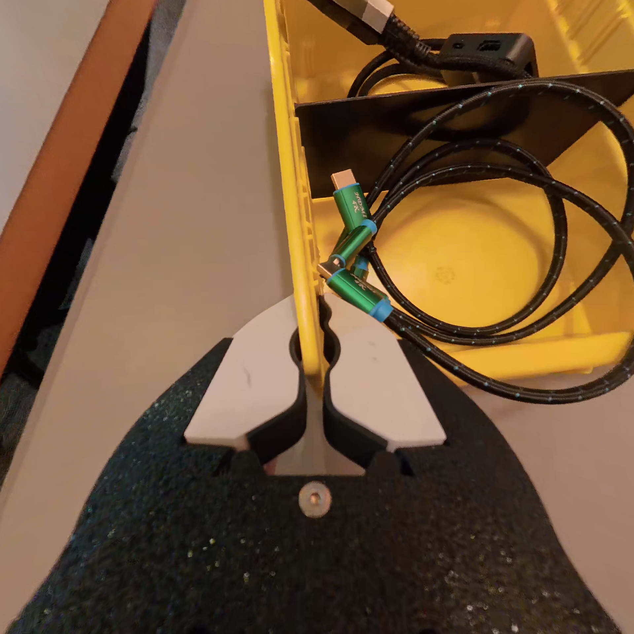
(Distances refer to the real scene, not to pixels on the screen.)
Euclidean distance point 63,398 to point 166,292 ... 10 cm
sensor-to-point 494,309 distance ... 19 cm
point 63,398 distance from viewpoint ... 19 cm
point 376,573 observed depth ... 4 cm
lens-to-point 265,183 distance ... 22 cm
